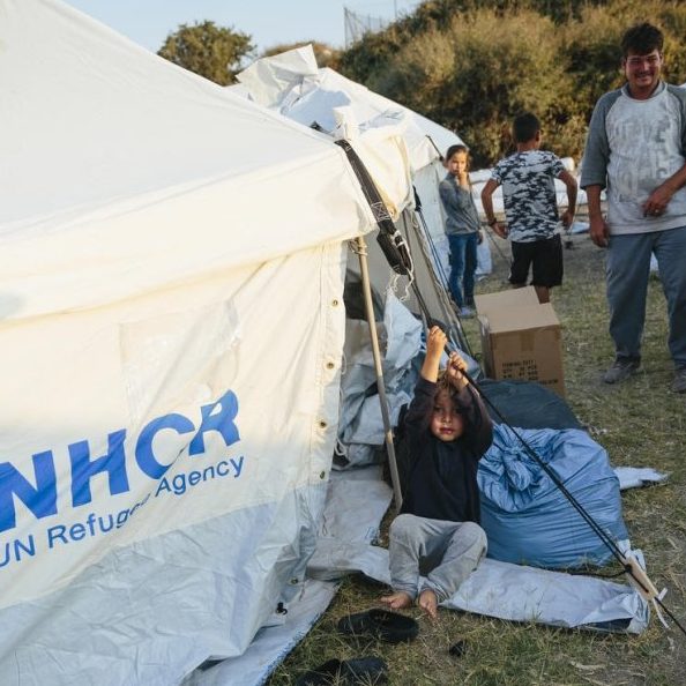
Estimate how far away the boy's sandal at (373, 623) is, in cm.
290.8
